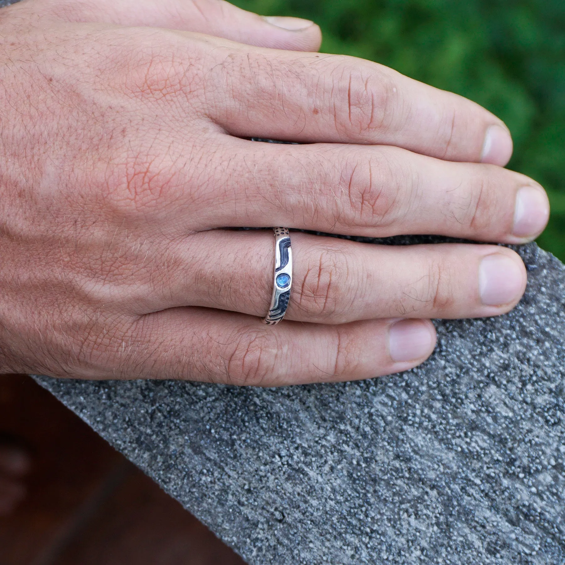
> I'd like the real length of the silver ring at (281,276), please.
2.2 cm
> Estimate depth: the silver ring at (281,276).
17.0 cm
